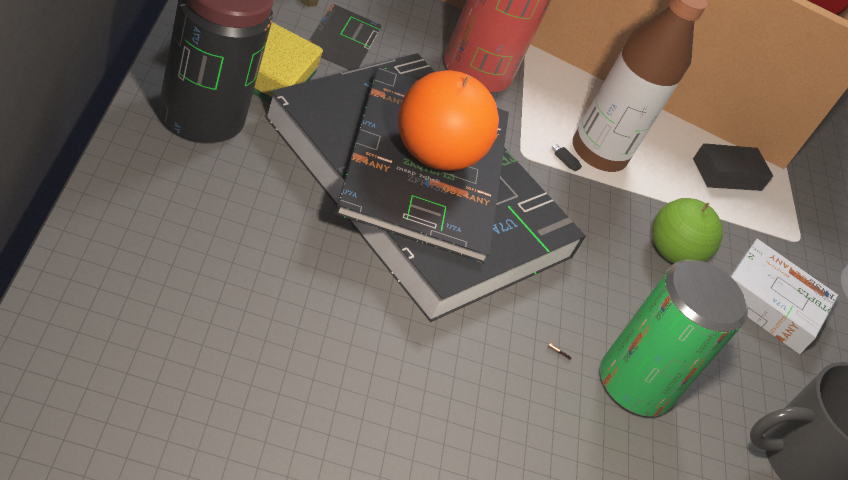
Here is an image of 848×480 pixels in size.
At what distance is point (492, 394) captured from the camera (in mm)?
831

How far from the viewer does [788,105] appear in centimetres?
109.8

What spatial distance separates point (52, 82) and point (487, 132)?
33.3cm

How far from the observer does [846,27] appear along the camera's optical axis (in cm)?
102.8

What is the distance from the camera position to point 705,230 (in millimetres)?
956

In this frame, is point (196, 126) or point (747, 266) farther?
point (747, 266)

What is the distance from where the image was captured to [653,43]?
3.133ft

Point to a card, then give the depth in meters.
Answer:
[345, 37], 1.061 meters

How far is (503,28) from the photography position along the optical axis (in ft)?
3.31

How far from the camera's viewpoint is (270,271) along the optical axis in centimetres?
84.2

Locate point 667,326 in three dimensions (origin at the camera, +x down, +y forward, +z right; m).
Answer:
(0.063, 0.794, 0.176)

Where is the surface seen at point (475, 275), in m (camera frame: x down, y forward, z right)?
(0.028, 0.864, 0.041)

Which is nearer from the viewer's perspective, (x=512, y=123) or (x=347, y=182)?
(x=347, y=182)

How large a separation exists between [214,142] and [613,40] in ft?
1.44

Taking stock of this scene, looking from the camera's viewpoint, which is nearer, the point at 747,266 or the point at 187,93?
the point at 187,93

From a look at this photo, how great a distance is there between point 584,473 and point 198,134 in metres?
0.41

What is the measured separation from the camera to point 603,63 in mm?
1137

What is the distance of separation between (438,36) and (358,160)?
26.9 centimetres
